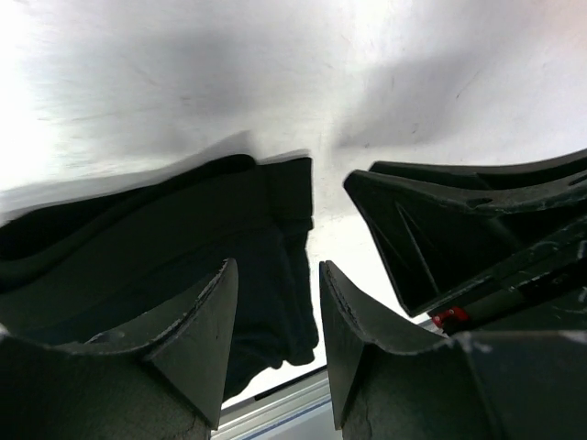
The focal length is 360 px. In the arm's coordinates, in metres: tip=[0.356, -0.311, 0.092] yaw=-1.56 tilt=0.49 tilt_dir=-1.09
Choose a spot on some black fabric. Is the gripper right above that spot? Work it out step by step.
Black fabric: pixel (249, 210)
Spot straight below the gripper: (232, 187)
Offset right in the picture ≈ 0.009 m
Offset up in the picture ≈ -0.018 m
Picture right, in the arm's axes = (cos(yaw), sin(yaw)) = (cos(-1.56), sin(-1.56)) = (0.011, -1.000)
Picture up, in the arm's axes = (-sin(yaw), cos(yaw)) = (1.000, 0.011)
Move = offset right × picture right + offset up × picture up = 0.009 × (0.011, -1.000) + (-0.018) × (1.000, 0.011) = (-0.018, -0.009) m
New position = tip + move = (0.356, -0.311) + (-0.018, -0.009) = (0.338, -0.320) m
Distance to move = √((-0.018)² + (-0.009)²) = 0.02012 m
Lined up (within 0.02 m)? 0.02012 ≥ 0.02, so no
